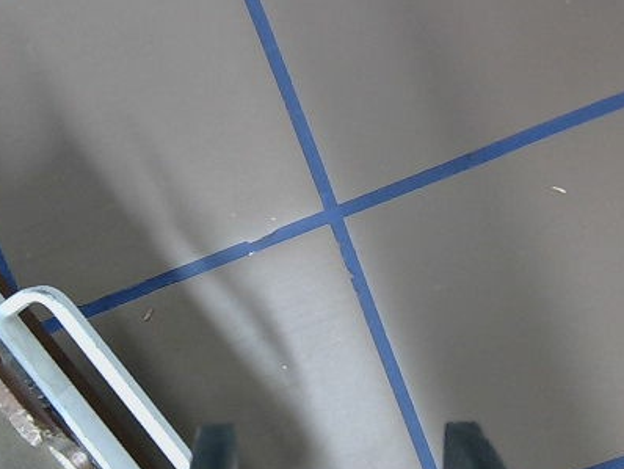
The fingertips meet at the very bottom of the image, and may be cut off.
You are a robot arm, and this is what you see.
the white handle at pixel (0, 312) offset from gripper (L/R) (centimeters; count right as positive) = -16
